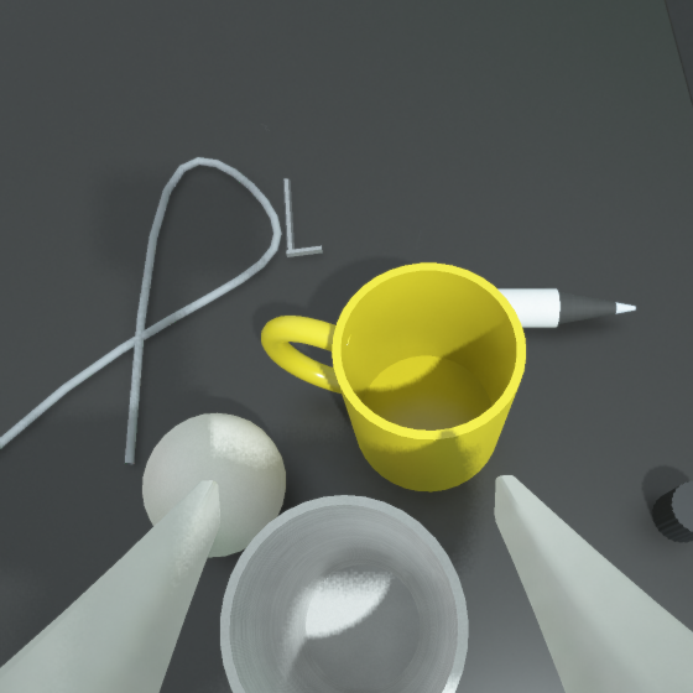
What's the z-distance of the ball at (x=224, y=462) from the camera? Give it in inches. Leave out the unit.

9.6

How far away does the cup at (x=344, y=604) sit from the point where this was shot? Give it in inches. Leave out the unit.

10.5

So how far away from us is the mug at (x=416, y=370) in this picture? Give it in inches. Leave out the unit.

11.9

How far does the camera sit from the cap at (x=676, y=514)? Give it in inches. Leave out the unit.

9.8

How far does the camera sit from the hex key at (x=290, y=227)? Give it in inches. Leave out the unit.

13.5

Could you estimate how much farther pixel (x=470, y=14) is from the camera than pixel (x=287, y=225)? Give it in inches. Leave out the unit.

2.1

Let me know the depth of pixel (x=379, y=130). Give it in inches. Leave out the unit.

14.5

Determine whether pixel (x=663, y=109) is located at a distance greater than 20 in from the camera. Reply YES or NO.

NO

